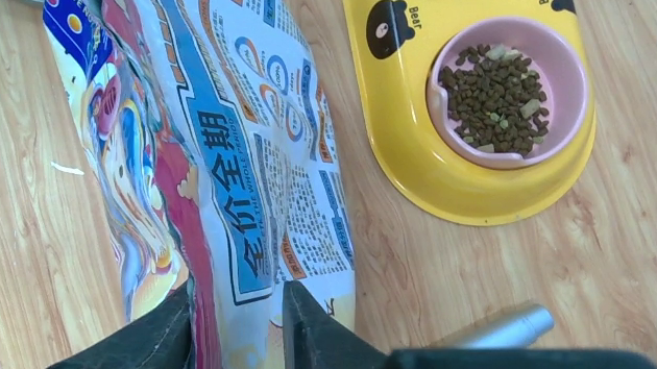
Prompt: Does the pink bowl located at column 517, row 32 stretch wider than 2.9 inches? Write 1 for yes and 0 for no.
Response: 1

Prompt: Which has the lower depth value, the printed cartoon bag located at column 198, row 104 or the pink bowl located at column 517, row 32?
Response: printed cartoon bag

